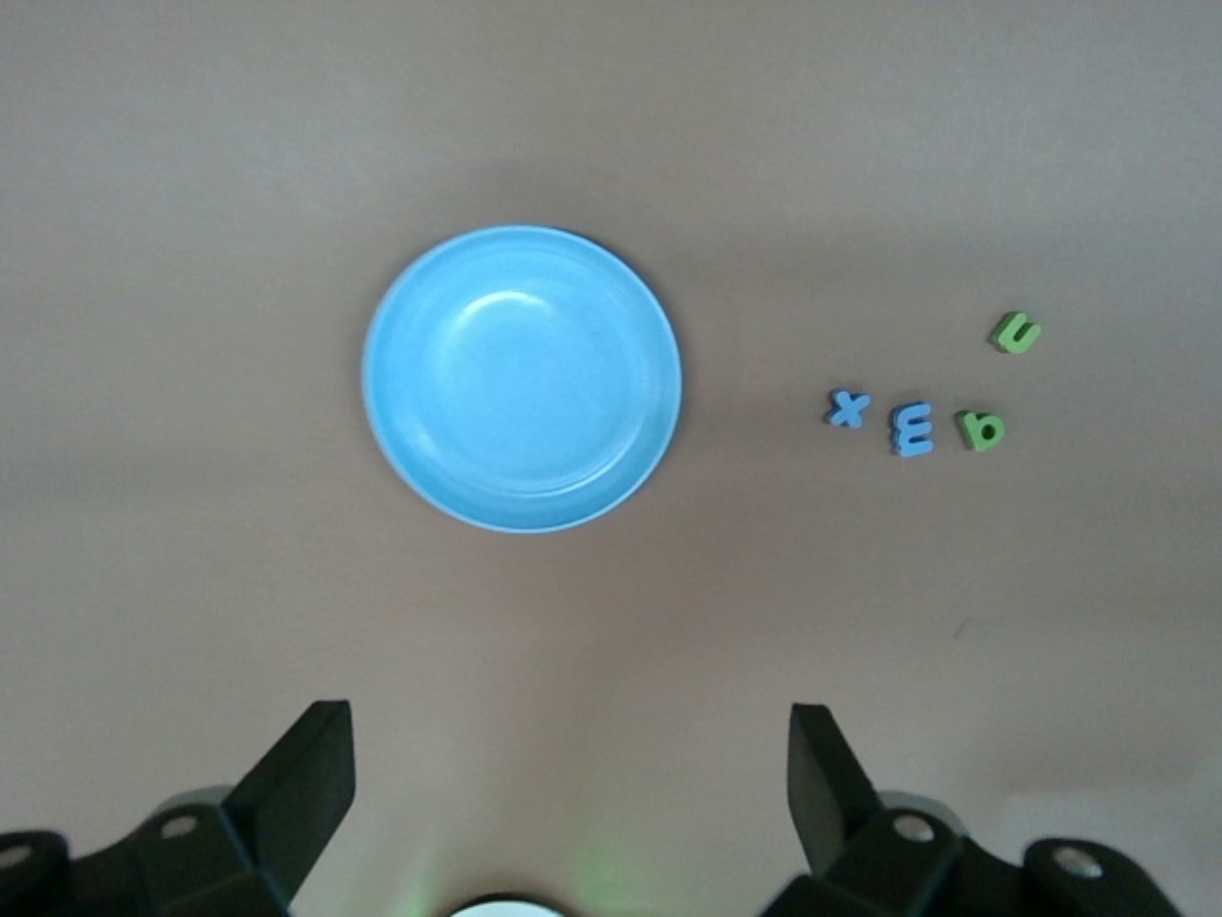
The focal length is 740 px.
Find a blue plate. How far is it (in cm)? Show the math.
Pixel: (524, 381)
Edges: (363, 379), (680, 379)
Span in pixels = 680 - 363 = 317 px
Real span ~ 19.9 cm
Distance from the camera = focal length * real span / span in pixels = 740 * 19.9 / 317 = 46.5 cm
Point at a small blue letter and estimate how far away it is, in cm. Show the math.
Pixel: (909, 428)
Edges: (912, 404), (912, 455)
Span in pixels = 455 - 404 = 51 px
Real span ~ 3.7 cm
Distance from the camera = focal length * real span / span in pixels = 740 * 3.7 / 51 = 53.7 cm
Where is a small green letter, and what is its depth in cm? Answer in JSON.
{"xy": [982, 430], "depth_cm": 53.0}
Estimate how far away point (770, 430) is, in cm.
51.8
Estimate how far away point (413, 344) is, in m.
0.474
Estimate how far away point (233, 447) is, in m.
0.496
